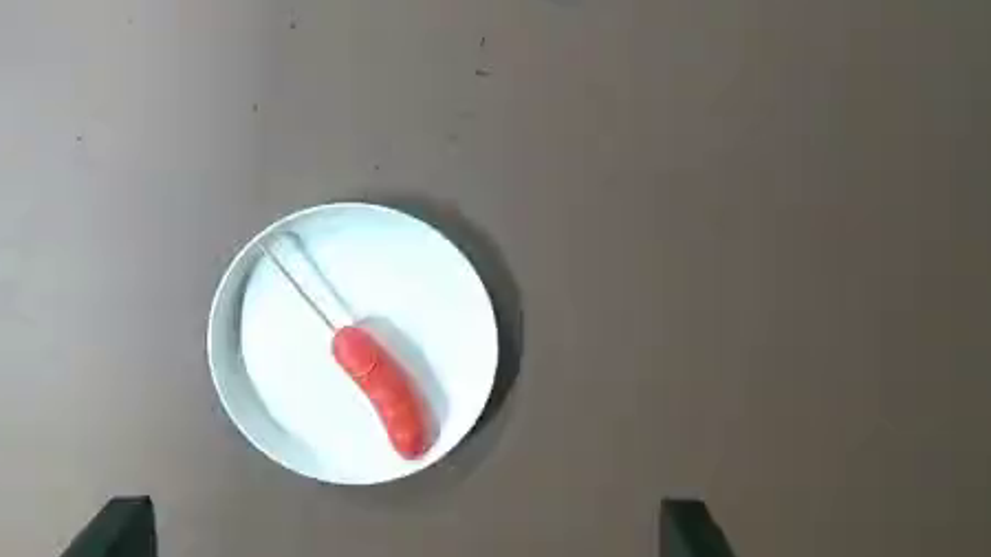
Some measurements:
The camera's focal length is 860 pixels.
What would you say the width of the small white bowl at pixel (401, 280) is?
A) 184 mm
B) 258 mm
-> A)
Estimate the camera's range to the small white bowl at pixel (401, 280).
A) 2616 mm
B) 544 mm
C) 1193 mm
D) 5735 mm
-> B)
